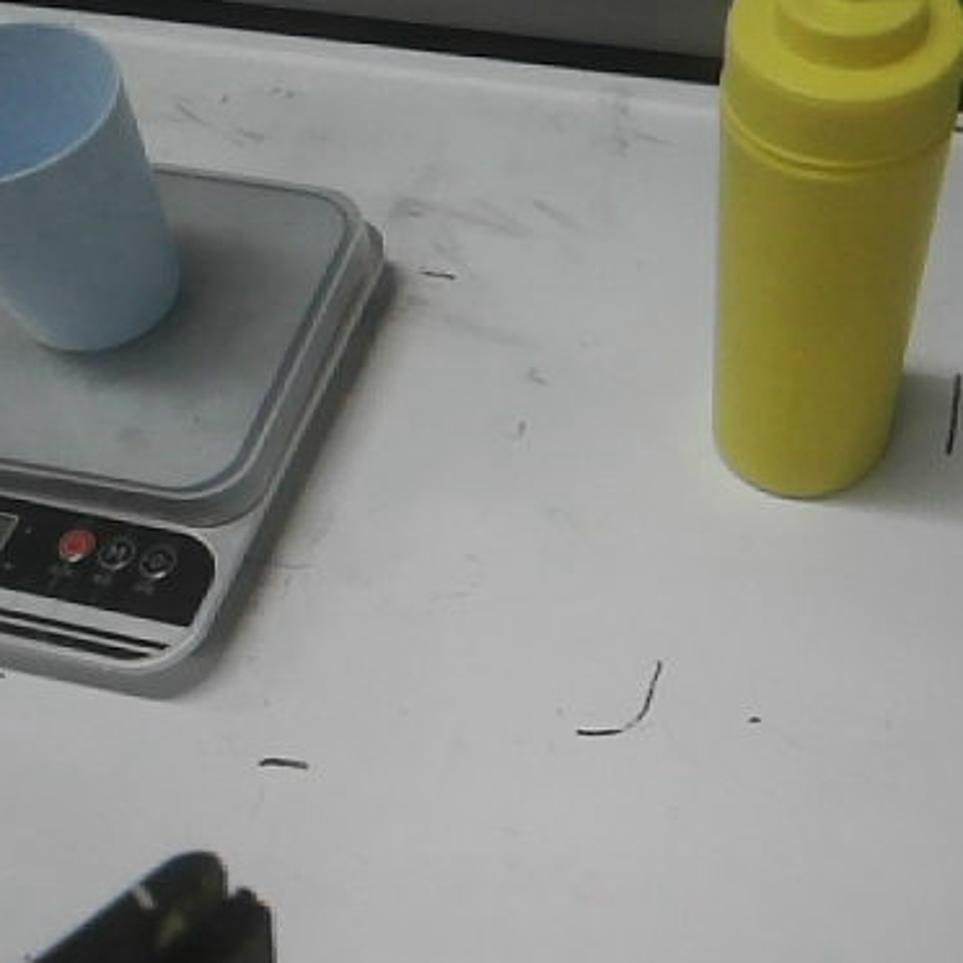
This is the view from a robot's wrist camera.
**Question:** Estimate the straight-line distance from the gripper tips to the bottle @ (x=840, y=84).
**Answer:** 0.25 meters

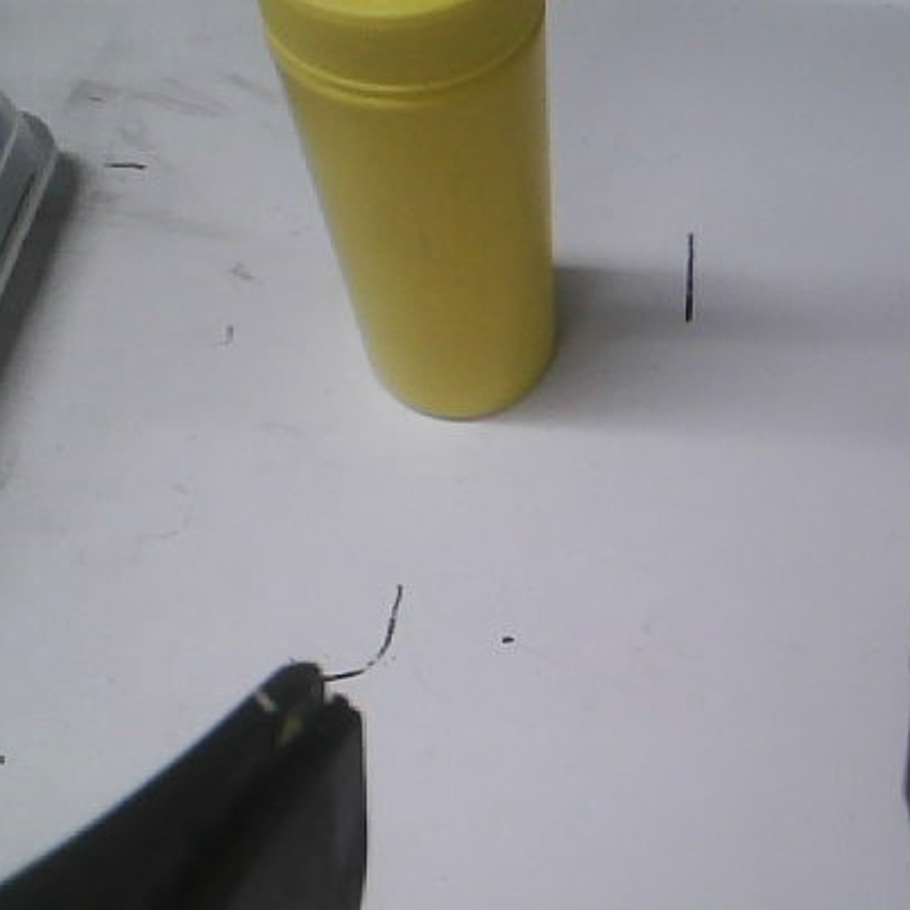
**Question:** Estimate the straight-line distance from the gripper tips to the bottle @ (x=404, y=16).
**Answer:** 0.16 meters

